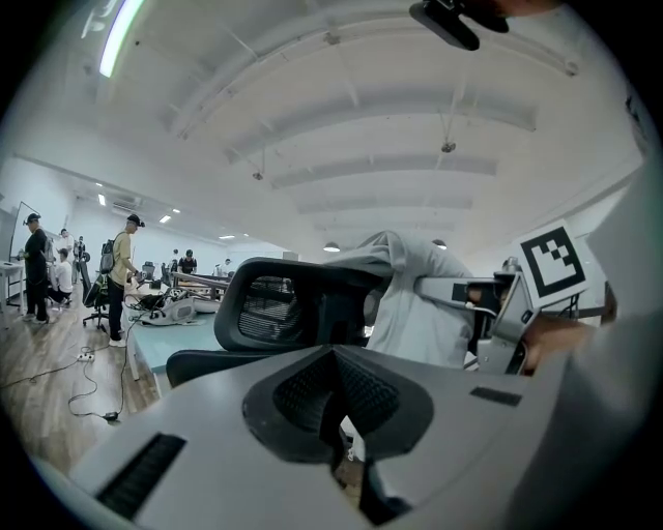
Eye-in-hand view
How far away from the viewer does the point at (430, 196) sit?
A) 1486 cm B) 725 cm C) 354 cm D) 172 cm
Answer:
C
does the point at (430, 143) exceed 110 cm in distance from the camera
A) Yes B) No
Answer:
A
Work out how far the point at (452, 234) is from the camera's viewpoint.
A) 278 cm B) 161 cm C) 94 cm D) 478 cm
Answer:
D
